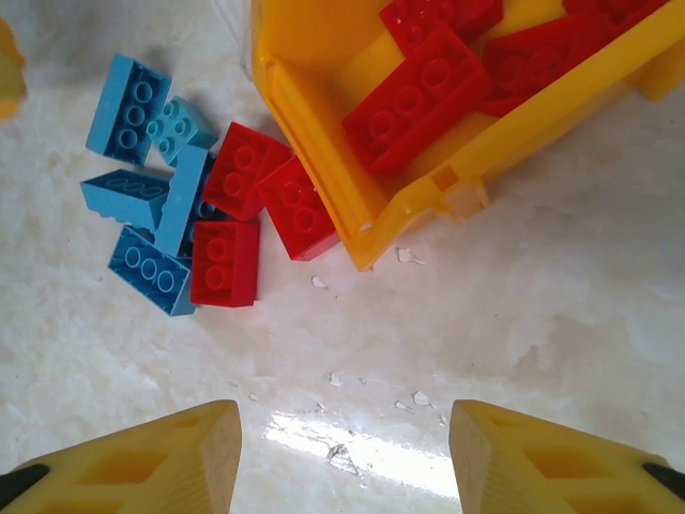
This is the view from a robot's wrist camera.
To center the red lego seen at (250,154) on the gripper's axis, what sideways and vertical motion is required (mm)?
51 millimetres to the left and 24 millimetres up
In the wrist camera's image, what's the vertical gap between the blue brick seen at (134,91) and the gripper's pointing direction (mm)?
54 millimetres up
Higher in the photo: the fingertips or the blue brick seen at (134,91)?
the blue brick seen at (134,91)
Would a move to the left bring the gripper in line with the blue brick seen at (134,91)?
yes
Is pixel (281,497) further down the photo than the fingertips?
yes
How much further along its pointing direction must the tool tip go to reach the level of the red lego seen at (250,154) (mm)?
roughly 170 millimetres
